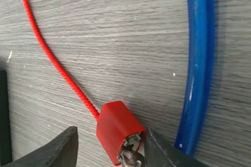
- L/R offset to the small red lock at (117,129) (millimetres): right by 5
- lateral correction for the silver key at (133,161): right
